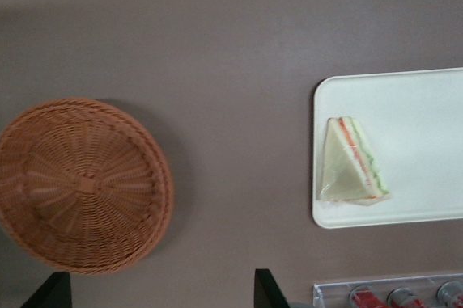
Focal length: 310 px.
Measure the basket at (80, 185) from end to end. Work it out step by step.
Real size: about 29.0 cm
Edge pixels: (14, 119), (147, 252)
Size in the image = sqrt((147 - 14)^2 + (252 - 119)^2) = 188 px
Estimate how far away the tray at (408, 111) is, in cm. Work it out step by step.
Real size: about 26.7 cm
Edge pixels: (387, 73), (387, 223)
Size in the image = 223 - 73 = 150 px
Distance = focal length * real size / size in the image = 310 * 26.7 / 150 = 55.2 cm
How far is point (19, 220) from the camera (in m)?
0.52
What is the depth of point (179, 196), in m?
0.56
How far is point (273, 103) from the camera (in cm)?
52.4
